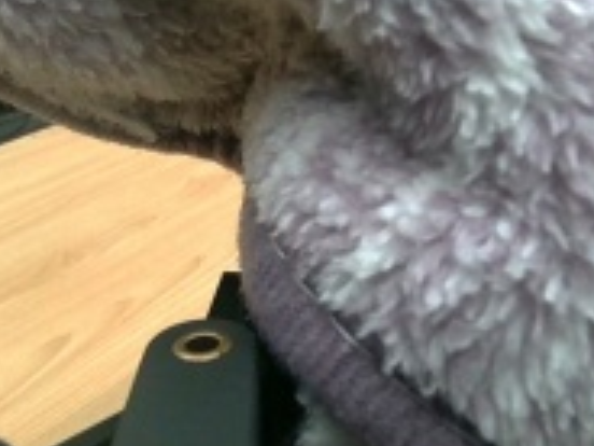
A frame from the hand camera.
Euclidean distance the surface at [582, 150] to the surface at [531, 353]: 2 cm
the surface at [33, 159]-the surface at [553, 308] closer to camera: The surface at [553, 308]
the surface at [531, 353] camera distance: 6 cm
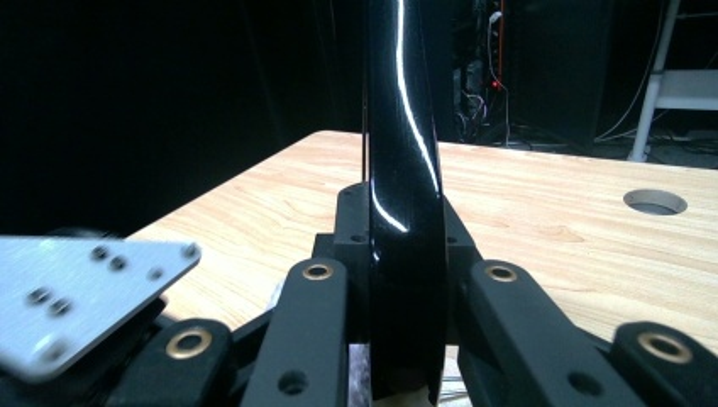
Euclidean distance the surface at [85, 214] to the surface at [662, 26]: 195 cm
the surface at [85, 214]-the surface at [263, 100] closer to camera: The surface at [85, 214]
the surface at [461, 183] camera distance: 46 cm
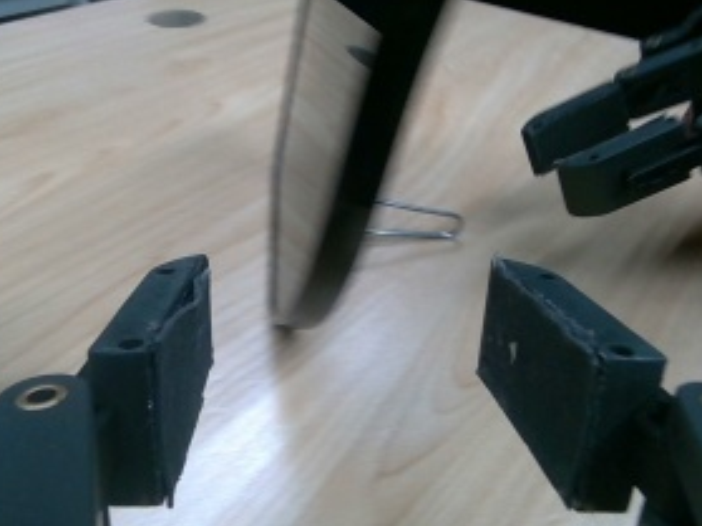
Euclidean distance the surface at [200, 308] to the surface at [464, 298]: 16 cm
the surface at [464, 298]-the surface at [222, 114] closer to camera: The surface at [464, 298]
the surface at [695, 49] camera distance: 22 cm
